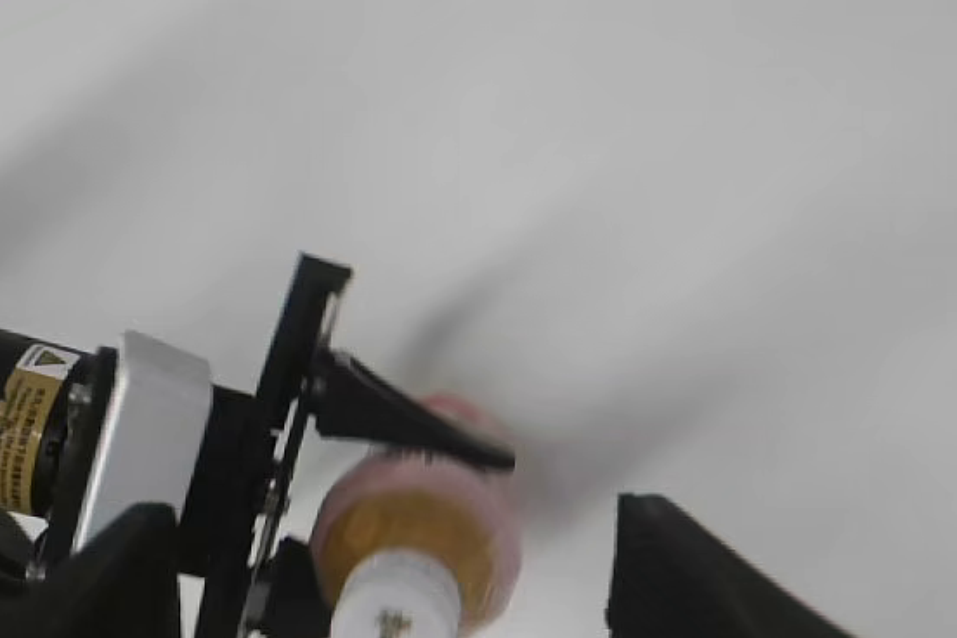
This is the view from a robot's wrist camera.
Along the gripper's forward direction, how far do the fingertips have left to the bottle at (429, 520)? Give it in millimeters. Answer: 119 mm
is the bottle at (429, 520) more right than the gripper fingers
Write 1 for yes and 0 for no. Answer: 1
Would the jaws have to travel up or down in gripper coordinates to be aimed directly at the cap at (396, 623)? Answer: down
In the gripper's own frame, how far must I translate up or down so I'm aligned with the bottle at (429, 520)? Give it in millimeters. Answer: down by 72 mm
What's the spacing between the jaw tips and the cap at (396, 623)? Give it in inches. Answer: 3.9 in
